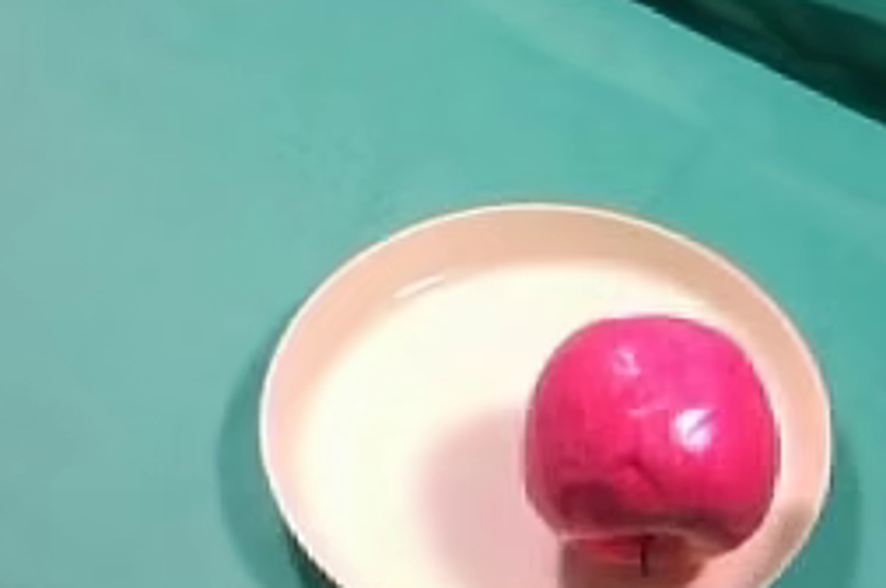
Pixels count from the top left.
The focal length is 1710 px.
Query: Which 3D move takes the yellow plate near (386,393) to the apple near (649,442), stated as camera left/right, up/down and forward/back distances? Report lengths in centimetres.
Result: right by 8.4 cm, down by 1.4 cm, back by 9.0 cm
Query: if the fingers only open to 6 cm, is the apple too wide for them?
Result: yes
